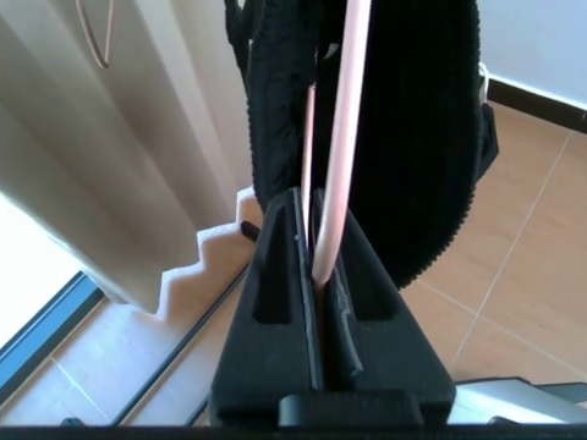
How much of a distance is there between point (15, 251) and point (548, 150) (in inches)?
64.90

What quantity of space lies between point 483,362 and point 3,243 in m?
1.261

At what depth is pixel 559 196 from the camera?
4.126 ft

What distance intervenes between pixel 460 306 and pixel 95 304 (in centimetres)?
108.5

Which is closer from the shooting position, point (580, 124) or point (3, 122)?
point (3, 122)

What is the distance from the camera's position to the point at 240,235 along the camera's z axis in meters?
1.306

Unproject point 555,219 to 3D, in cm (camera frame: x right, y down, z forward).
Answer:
(78.7, -0.2, 121.7)

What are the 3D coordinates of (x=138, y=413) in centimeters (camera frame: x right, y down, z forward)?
(-41.2, 51.7, 104.0)

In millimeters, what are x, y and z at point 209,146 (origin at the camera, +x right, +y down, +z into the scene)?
(-216, -191, 1022)

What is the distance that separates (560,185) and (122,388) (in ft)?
4.753

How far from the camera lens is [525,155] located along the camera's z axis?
1351mm

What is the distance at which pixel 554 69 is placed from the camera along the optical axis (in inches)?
50.98

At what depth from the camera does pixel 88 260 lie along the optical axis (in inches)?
33.33

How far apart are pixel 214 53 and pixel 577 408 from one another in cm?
105.0

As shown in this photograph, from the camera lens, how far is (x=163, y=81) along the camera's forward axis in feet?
2.622

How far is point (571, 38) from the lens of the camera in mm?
1204

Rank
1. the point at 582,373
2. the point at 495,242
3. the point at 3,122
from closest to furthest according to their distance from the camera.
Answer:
the point at 3,122 < the point at 582,373 < the point at 495,242

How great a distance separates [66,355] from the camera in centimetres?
114.6

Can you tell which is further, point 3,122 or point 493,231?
point 493,231

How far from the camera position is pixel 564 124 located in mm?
1381

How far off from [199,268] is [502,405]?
2.865 ft

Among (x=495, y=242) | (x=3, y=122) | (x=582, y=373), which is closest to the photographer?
(x=3, y=122)

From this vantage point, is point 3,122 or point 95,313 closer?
point 3,122
